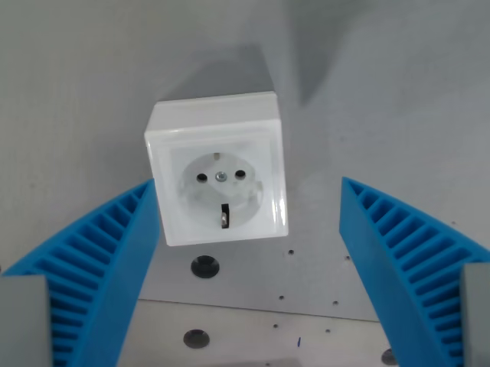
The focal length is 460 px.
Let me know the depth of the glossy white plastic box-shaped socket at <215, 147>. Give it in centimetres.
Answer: 20.5 cm
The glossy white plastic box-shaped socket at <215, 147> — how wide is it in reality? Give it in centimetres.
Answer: 6.0 cm
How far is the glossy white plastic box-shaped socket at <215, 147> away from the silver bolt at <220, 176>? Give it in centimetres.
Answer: 2.8 cm
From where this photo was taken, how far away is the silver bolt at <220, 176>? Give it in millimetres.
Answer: 230 mm
